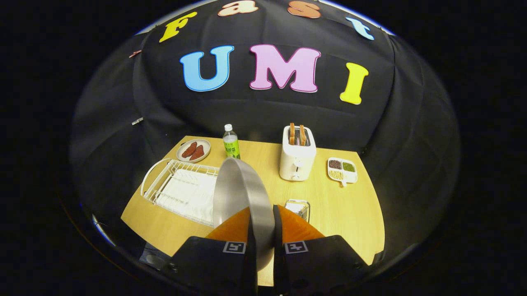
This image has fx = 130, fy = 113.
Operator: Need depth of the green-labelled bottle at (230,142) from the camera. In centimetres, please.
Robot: roughly 49.4 centimetres
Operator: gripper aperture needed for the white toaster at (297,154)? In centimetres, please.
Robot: roughly 11.6 centimetres
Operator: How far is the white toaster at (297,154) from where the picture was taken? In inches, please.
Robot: roughly 16.7 inches
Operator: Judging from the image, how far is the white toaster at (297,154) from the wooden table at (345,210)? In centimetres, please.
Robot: roughly 30.3 centimetres
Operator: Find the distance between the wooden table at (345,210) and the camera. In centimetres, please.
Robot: roughly 38.9 centimetres
